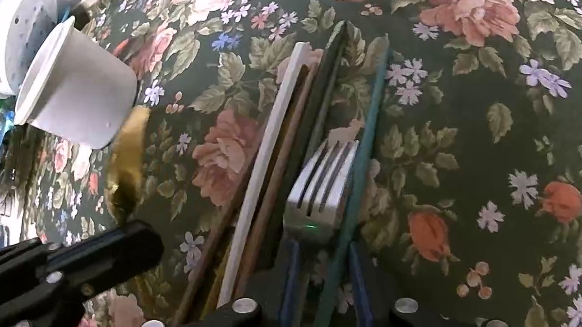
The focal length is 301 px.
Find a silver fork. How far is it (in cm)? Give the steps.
Pixel: (322, 190)
Edges: (297, 177), (347, 189)
Apparent span = sqrt((347 - 297)^2 + (189 - 177)^2) = 51 px
Physical span ≈ 2.2 cm
Distance = focal length * physical span / apparent span = 301 * 2.2 / 51 = 13.0 cm
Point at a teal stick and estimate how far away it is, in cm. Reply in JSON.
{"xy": [368, 146], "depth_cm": 13.4}
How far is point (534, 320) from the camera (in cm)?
9.1
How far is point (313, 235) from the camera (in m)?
0.122
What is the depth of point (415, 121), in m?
0.129
